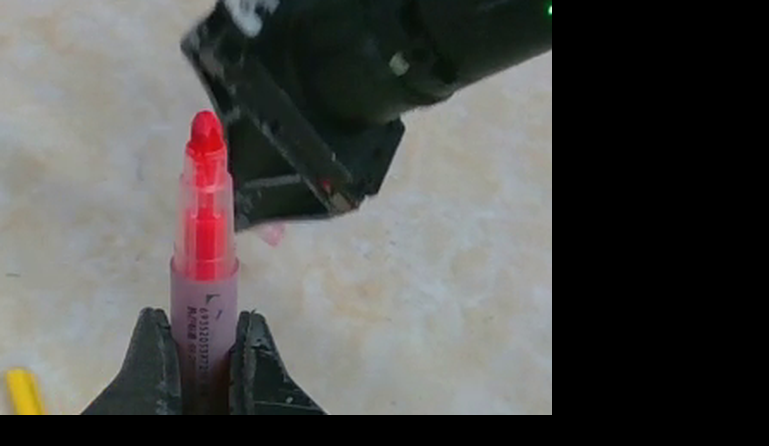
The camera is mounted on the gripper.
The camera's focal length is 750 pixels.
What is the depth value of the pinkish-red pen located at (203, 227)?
Looks like 10.9 cm.
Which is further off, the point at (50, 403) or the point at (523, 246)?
The point at (523, 246) lies farther out.
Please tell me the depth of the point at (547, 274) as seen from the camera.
Somewhere near 50.1 cm.
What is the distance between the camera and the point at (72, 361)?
It's 38.9 cm away.
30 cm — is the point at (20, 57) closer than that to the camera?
no
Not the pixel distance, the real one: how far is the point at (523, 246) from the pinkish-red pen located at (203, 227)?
approx 43.5 cm
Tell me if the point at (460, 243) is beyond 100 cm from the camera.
no
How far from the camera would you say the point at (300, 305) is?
It's about 44.2 cm away.
